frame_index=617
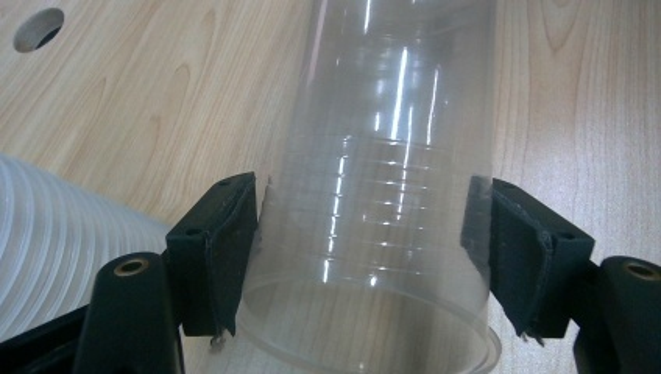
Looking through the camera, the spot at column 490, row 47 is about 181 mm away.
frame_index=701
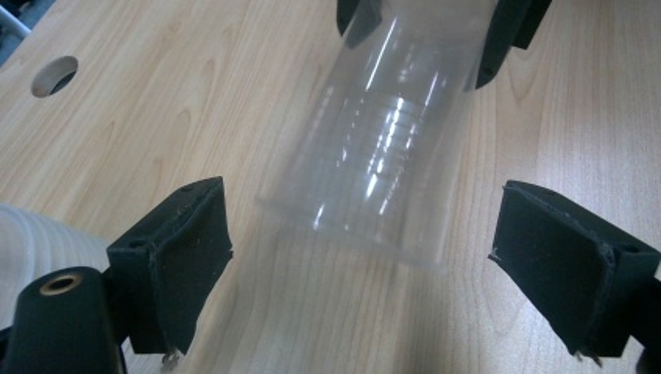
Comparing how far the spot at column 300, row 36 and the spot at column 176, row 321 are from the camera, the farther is the spot at column 300, row 36.
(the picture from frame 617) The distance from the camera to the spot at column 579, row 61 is 169 mm.
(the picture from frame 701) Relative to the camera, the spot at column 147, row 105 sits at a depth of 265 mm.
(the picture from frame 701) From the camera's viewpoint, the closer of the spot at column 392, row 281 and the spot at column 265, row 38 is the spot at column 392, row 281.
